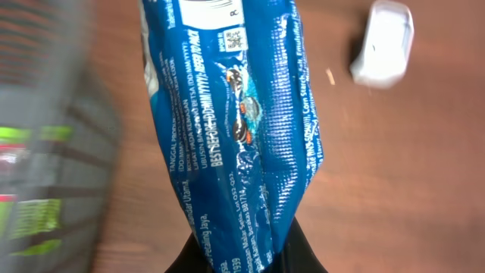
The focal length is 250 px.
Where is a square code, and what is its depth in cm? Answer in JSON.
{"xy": [236, 40], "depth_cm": 6.4}
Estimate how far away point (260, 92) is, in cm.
6.5
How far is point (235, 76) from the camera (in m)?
0.06
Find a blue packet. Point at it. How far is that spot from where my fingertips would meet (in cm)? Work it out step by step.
Where the fingertips would meet: at (241, 224), depth ≈ 9.5 cm
Blue packet: at (236, 114), depth ≈ 6.3 cm
Ahead = object depth − fingertip depth = 6.3 − 9.5 = -3.2 cm
Right of the fingertips ≈ -0.1 cm
Down from the fingertips ≈ -4.0 cm
Distance = √(ahead² + right² + down²) = √((-3.2)² + (-0.1)² + (-4.0)²) = 5.1 cm
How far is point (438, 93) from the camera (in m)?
0.58
